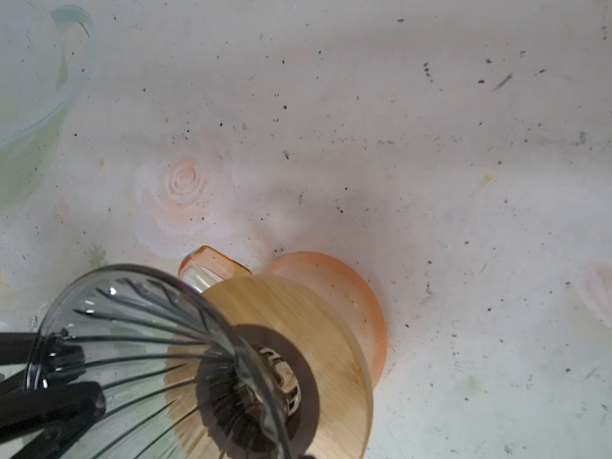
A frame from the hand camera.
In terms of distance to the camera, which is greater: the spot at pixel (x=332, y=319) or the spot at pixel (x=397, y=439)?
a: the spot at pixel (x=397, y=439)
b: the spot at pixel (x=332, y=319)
a
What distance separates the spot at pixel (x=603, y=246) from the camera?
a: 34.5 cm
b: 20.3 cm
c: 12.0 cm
b
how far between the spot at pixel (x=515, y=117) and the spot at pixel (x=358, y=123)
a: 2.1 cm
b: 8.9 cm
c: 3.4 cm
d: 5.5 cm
b
